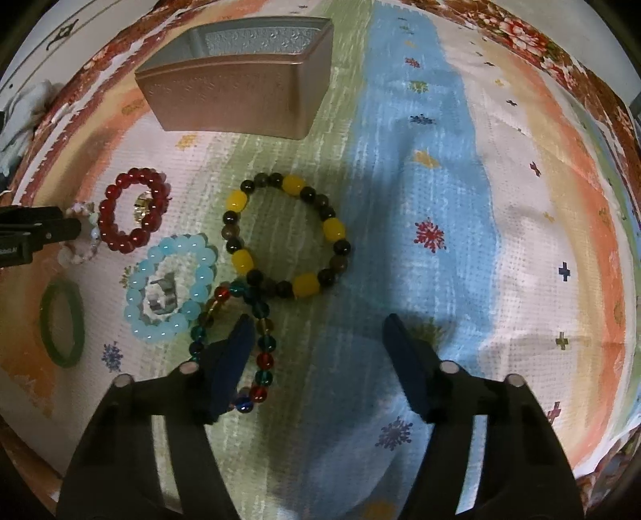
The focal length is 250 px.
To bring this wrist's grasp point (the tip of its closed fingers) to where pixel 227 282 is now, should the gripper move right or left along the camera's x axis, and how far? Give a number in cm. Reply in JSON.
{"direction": "left", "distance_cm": 5.5}

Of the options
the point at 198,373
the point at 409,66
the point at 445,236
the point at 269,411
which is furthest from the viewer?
the point at 409,66

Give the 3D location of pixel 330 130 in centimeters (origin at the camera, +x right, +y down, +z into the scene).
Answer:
(0.7, -9.8, 16.9)

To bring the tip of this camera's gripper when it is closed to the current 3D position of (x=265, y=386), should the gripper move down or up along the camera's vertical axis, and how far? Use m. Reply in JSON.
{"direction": "down", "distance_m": 0.029}

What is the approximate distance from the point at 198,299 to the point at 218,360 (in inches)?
2.50

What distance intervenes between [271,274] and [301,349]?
45 millimetres

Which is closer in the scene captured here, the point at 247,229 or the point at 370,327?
the point at 370,327

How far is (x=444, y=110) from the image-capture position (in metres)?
0.178

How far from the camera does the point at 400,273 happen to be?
0.127 meters

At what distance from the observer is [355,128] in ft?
0.556

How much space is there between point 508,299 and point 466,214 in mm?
66

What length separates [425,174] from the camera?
0.143 m

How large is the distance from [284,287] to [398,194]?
0.287ft

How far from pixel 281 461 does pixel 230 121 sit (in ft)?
0.743

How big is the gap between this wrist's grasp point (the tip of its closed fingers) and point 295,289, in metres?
0.025

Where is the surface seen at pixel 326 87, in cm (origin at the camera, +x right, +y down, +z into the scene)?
(0.5, -14.9, 17.7)

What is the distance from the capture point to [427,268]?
0.126 m

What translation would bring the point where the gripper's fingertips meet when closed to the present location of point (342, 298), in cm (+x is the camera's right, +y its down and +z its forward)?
(1.0, -1.6, 0.0)

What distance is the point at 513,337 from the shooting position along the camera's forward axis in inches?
4.92

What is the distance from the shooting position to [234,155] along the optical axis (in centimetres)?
16.2

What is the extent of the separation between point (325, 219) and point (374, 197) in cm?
3.5

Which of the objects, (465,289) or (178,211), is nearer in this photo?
(465,289)

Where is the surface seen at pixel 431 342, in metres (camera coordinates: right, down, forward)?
(0.056, 0.043, 0.112)

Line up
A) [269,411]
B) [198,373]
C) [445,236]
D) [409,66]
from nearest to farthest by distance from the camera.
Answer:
1. [198,373]
2. [269,411]
3. [445,236]
4. [409,66]

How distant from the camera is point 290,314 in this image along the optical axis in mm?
129

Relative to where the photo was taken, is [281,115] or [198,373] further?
[281,115]

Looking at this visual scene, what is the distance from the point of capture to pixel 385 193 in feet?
0.488
